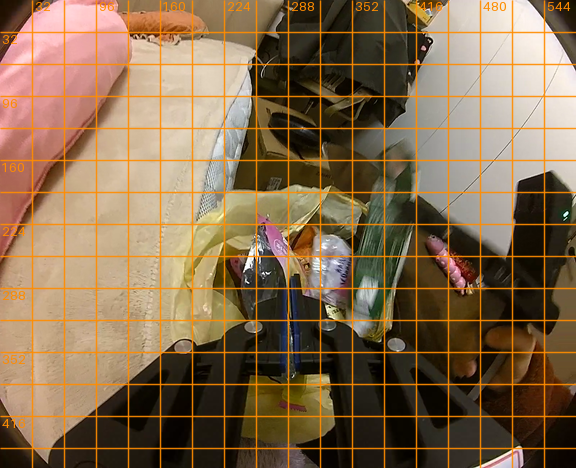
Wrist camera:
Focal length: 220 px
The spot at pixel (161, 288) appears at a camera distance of 11.7 centimeters.
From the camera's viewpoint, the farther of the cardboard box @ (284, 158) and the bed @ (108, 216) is the cardboard box.
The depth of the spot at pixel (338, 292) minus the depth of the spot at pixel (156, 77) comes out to -8.0 centimeters.
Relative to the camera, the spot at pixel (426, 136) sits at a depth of 95.4 centimeters.
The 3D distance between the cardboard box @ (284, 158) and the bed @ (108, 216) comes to 60.6 centimeters.
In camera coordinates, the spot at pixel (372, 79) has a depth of 72.7 centimeters.
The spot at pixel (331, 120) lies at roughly 115.6 centimeters from the camera.
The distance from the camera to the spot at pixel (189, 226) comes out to 15.3 centimeters.
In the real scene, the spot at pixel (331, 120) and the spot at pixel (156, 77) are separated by 107.9 centimeters, point to point.
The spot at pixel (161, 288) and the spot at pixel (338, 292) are 14.9 centimeters apart.
